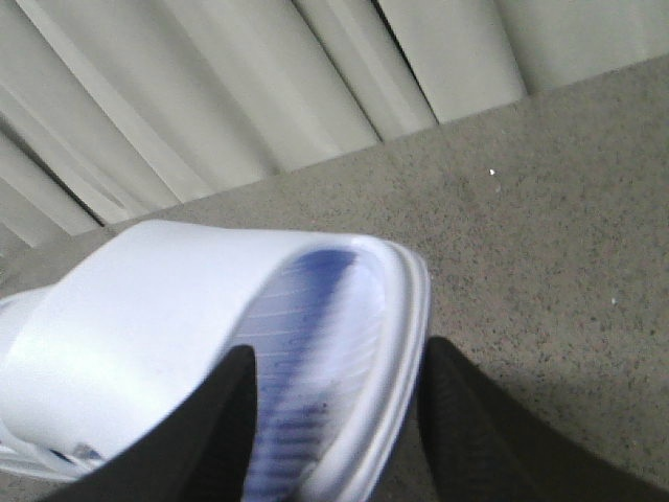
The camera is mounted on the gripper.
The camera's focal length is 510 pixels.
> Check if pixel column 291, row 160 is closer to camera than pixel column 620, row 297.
No.
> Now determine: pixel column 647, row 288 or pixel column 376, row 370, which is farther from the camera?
Pixel column 647, row 288.
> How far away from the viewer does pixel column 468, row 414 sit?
8.2 cm.
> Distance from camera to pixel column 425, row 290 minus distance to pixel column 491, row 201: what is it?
-30.4 cm.
